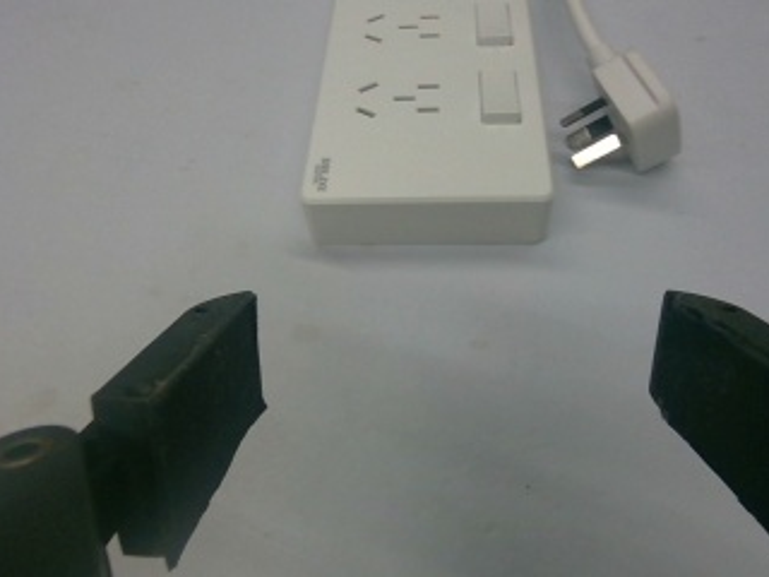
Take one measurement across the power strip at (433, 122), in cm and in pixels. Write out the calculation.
Physical size ≈ 8.2 cm
Endpoints: (316, 122), (541, 122)
Size in the image = 541 - 316 = 225 px
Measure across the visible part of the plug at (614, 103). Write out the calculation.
Physical size ≈ 4.0 cm
Endpoints: (602, 62), (635, 168)
Size in the image = √((635 - 602)² + (168 - 62)²) = 111 px
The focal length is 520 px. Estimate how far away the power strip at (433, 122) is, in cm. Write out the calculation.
Distance = focal length × physical size / size in the image = 520 × 8.2 / 225 = 19.0 cm
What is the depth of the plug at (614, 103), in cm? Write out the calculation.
Distance = focal length × physical size / size in the image = 520 × 4.0 / 111 = 18.7 cm
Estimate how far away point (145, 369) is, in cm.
7.0
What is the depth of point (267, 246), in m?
0.20
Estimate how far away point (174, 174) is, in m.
0.22
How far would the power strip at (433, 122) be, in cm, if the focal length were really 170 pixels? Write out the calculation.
Distance = focal length × physical size / size in the image = 170 × 8.2 / 225 = 6.2 cm
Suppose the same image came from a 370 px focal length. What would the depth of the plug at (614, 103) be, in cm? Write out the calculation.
Distance = focal length × physical size / size in the image = 370 × 4.0 / 111 = 13.3 cm
